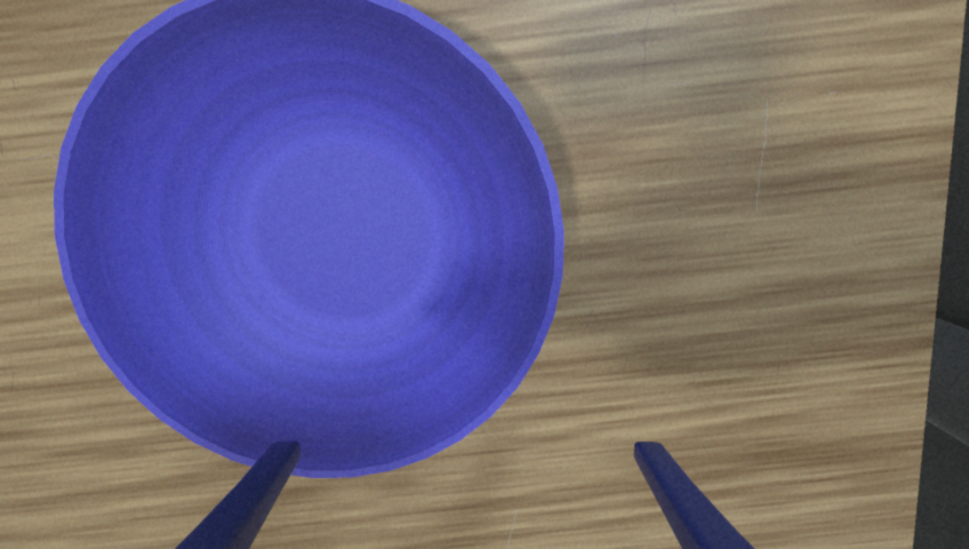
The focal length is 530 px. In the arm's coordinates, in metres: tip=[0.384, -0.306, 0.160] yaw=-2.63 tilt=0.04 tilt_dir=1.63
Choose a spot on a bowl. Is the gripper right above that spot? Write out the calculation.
Bowl: pixel (309, 230)
Where the gripper would land: (473, 326)
Offset right in the picture: about -0.066 m
Offset up in the picture: about 0.034 m
Picture right, in the arm's axes = (cos(yaw), sin(yaw)) = (cos(-2.63), sin(-2.63)) = (-0.872, -0.490)
Picture up, in the arm's axes = (-sin(yaw), cos(yaw)) = (0.490, -0.872)
Move = offset right * picture right + offset up * picture up = -0.066 * (-0.872, -0.490) + 0.034 * (0.490, -0.872) = (0.074, 0.003) m
Target = tip + move = (0.384, -0.306) + (0.074, 0.003) = (0.458, -0.303) m
Length of the move = sqrt(0.074^2 + 0.003^2) = 0.074 m
Lined up (within 0.02 m)? 0.074 >= 0.02, so no
